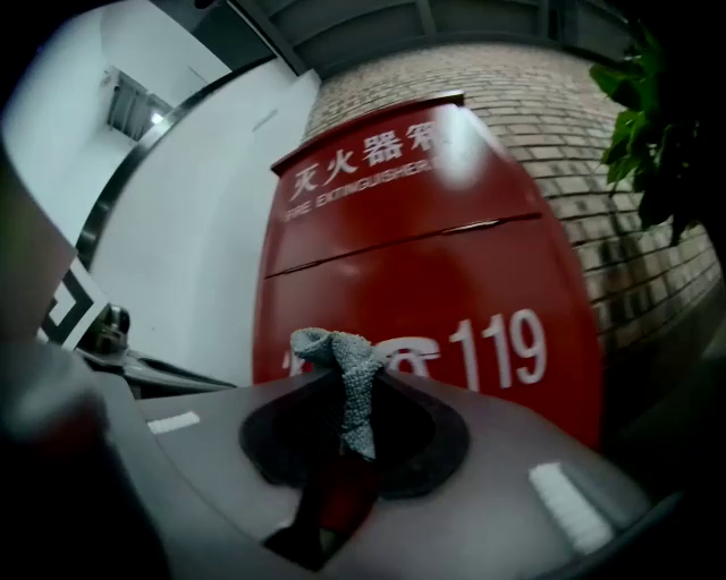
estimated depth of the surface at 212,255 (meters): 0.364
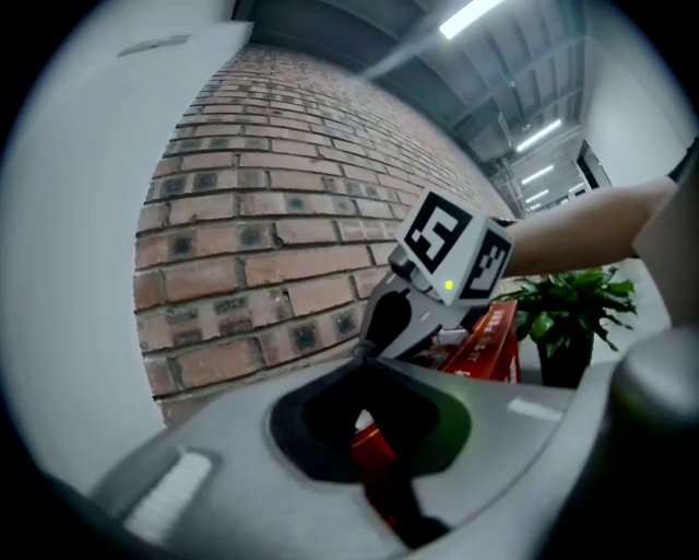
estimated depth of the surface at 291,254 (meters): 0.264
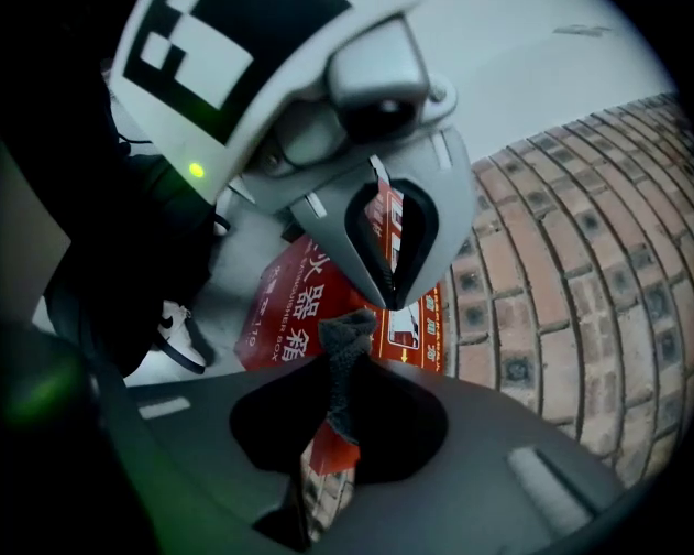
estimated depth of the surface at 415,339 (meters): 0.185
